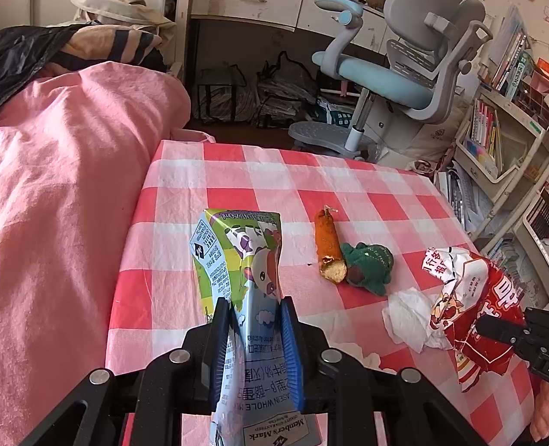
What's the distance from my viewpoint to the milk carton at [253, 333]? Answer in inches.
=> It's 3.8 in away.
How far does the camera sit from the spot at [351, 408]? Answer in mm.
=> The camera is 53 mm from the spot at [351, 408].
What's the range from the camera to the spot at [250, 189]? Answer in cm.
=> The camera is 31.7 cm from the spot at [250, 189].
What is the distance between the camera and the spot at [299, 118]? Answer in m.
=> Somewhere near 1.386 m.
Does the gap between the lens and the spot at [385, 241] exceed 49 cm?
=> No.
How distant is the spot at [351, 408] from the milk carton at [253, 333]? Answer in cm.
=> Looks like 5.2 cm.
